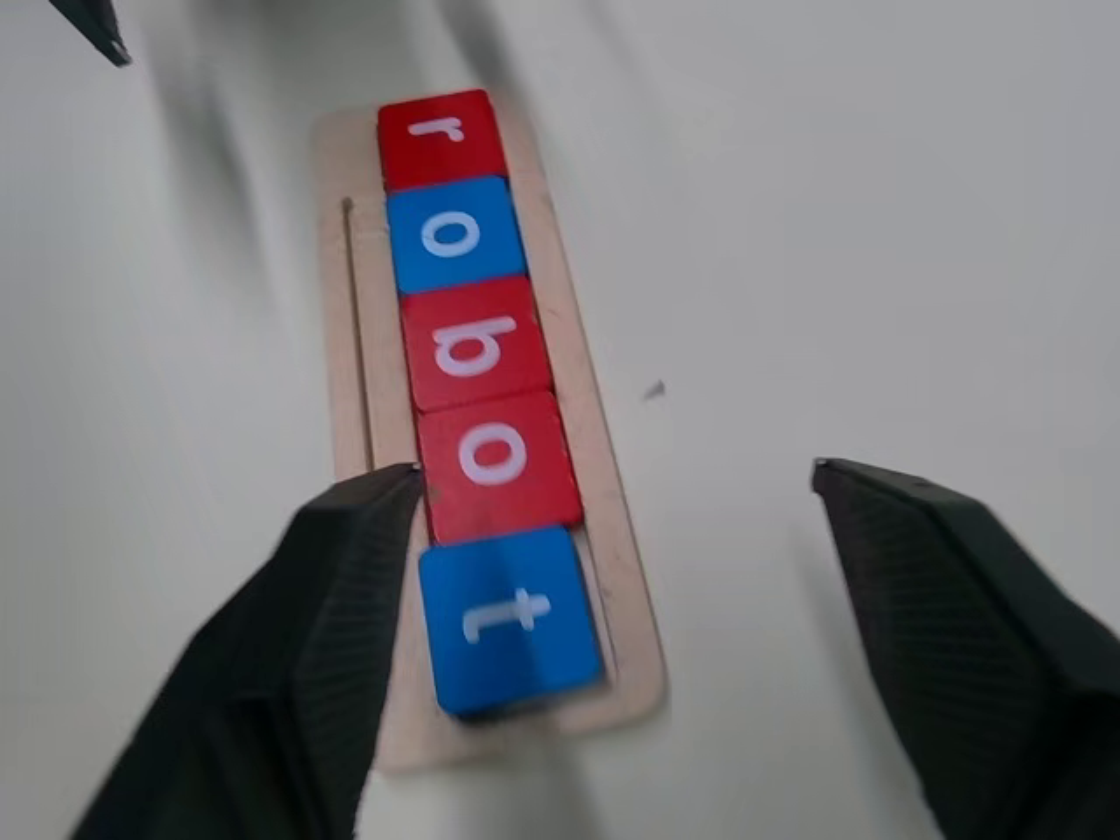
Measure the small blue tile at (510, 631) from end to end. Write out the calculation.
Actual span ≈ 3.1 cm
Edges: (495, 540), (522, 700)
Apparent span = √((522 − 495)² + (700 − 540)²) = 162 px
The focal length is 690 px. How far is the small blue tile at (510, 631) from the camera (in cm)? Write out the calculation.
Depth = focal length × actual span ÷ apparent span = 690 × 3.1 ÷ 162 = 13.2 cm
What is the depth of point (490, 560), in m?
0.14
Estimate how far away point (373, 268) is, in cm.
18.0
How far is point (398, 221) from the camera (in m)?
0.18
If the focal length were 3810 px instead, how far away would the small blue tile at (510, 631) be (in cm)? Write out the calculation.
Depth = focal length × actual span ÷ apparent span = 3810 × 3.1 ÷ 162 = 72.9 cm
